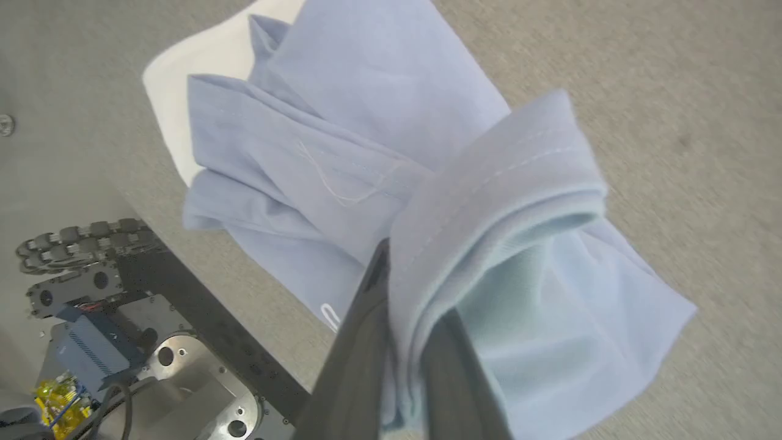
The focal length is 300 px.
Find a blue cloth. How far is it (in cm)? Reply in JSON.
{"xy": [365, 145], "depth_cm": 15.8}
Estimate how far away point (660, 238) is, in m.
0.15
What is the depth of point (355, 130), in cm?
16.3
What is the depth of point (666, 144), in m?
0.15
